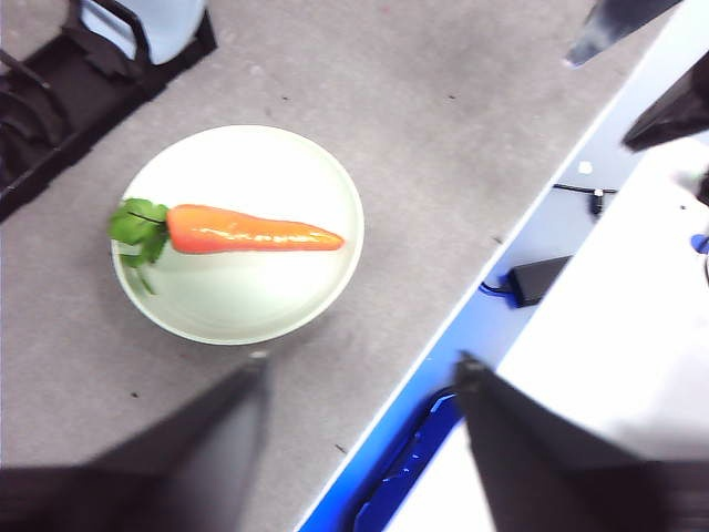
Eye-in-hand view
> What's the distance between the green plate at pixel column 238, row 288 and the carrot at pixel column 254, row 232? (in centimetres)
~4.8 cm
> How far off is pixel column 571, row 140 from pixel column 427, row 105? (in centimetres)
~14.2 cm
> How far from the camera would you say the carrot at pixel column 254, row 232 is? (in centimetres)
~40.8 cm
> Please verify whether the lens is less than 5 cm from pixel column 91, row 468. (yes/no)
no
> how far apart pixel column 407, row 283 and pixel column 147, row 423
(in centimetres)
~22.6 cm
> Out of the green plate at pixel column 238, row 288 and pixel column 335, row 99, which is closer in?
the green plate at pixel column 238, row 288
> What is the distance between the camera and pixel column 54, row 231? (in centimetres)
~42.8 cm
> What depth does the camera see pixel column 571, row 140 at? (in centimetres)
~48.6 cm
